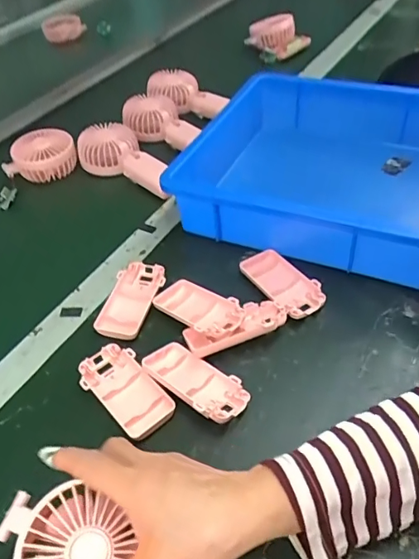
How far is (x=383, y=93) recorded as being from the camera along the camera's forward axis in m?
0.611

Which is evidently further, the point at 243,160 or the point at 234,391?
the point at 243,160

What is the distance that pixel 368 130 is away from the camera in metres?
0.658

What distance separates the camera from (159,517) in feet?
0.916

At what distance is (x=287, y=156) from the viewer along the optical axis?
2.509ft

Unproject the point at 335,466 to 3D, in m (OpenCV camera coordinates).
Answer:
(0.076, 0.112, 0.286)

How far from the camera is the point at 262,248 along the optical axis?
20.91 inches

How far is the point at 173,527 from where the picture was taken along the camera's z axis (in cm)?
27.5

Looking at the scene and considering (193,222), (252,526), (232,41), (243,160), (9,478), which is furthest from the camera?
(232,41)

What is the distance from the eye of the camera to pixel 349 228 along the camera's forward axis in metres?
0.442

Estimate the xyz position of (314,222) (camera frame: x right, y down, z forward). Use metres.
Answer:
(0.100, -0.055, 0.457)

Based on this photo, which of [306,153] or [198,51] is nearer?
[306,153]

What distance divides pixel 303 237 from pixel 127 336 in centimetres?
20.0

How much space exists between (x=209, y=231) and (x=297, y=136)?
0.927ft

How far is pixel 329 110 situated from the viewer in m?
0.679

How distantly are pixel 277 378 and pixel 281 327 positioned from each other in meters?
0.051

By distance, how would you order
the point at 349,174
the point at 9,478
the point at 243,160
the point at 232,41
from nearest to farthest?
the point at 9,478 < the point at 349,174 < the point at 243,160 < the point at 232,41

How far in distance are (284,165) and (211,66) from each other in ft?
1.474

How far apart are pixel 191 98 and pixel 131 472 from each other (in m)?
0.651

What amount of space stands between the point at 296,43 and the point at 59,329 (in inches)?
30.91

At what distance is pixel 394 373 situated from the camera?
0.418 meters

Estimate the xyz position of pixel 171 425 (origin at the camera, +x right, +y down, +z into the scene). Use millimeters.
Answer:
(-31, 121, 398)

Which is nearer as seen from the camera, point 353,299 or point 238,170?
point 353,299
